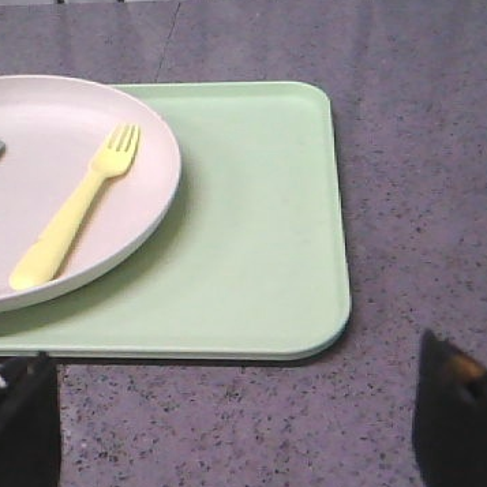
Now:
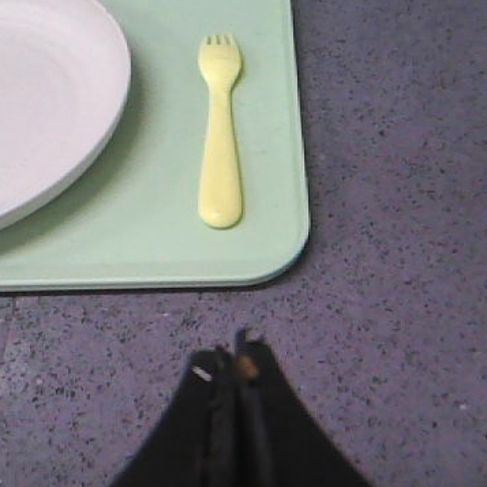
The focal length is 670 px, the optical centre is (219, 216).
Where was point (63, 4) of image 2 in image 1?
[125, 113]
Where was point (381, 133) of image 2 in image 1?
[418, 229]
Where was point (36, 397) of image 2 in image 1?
[80, 460]
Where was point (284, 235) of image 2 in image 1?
[324, 316]
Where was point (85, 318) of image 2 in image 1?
[131, 387]
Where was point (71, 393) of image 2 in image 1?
[114, 458]
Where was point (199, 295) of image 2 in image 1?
[242, 369]
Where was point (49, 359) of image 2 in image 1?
[95, 424]
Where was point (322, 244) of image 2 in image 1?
[363, 327]
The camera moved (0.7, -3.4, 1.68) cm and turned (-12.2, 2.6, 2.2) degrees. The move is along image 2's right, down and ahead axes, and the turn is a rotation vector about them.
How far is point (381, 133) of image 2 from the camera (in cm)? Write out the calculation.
Same point in image 1: (418, 229)
Lens distortion: small
Without the rotation = (418, 229) rotated by (12.2, -2.6, -2.2) degrees = (386, 78)
Disparity in y = 78 − 133 = -55 px
Pixels from centre = 78 − 216 = -138 px
Depth = (focal length × move down − pixels from centre × move ahead) ÷ disparity = (670 × (-3.4) − (-138) × 1.68) ÷ (-55) = (-2278 − (-231.84)) ÷ (-55) = -2046.16 ÷ (-55) = 37.2 cm
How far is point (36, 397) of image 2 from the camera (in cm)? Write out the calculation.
Same point in image 1: (80, 460)
Lens distortion: small
Without the rotation = (80, 460) rotated by (12.2, -2.6, -2.2) degrees = (63, 315)
Disparity in y = 315 − 397 = -82 px
Pixels from centre = 315 − 216 = 99 px
Depth = (focal length × move down − pixels from centre × move ahead) ÷ disparity = (670 × (-3.4) − 99 × 1.68) ÷ (-82) = (-2278 − 166.32) ÷ (-82) = -2444.32 ÷ (-82) = 29.8 cm
